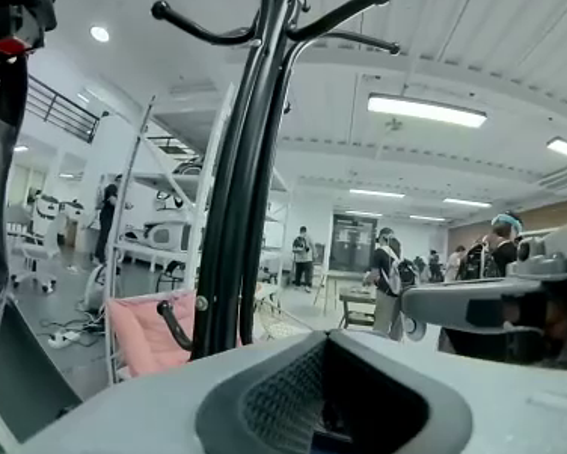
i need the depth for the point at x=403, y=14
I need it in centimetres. 117.4 cm
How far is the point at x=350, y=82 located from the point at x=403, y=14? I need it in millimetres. 963 mm
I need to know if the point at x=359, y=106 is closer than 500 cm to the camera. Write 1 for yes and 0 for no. 1
